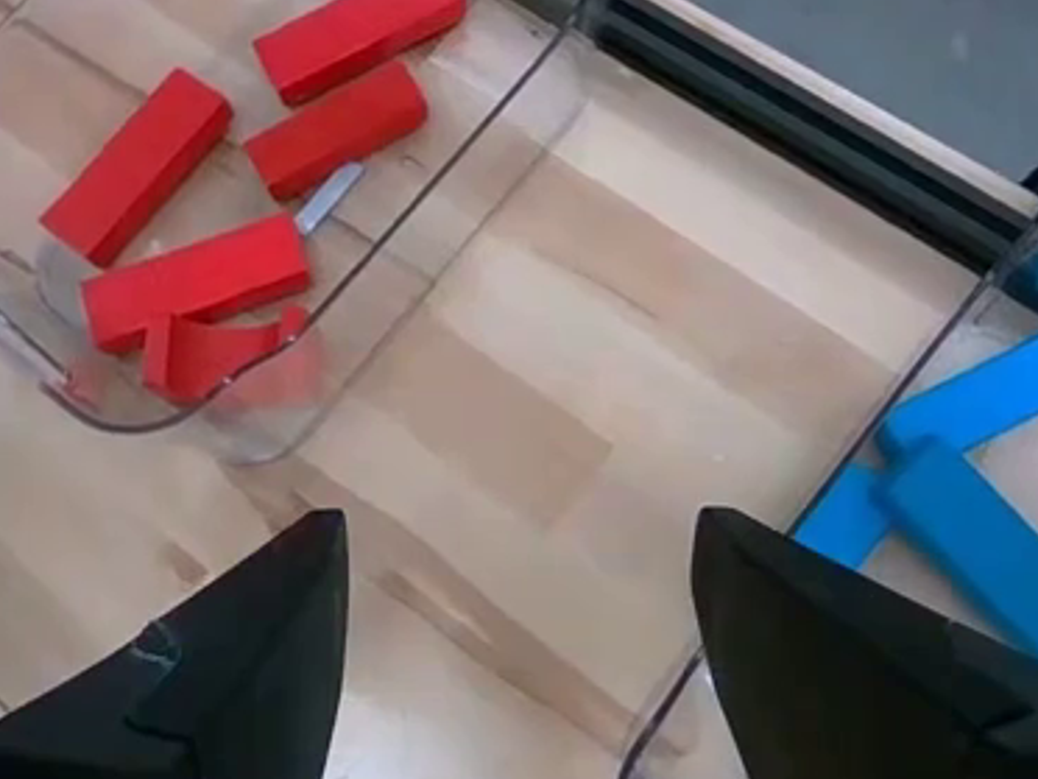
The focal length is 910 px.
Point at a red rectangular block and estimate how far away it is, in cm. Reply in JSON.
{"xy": [369, 113], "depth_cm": 37.4}
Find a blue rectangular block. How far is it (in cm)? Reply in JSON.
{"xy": [997, 395], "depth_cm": 32.1}
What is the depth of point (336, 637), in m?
0.096
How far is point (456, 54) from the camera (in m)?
0.399
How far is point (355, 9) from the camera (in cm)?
38.7
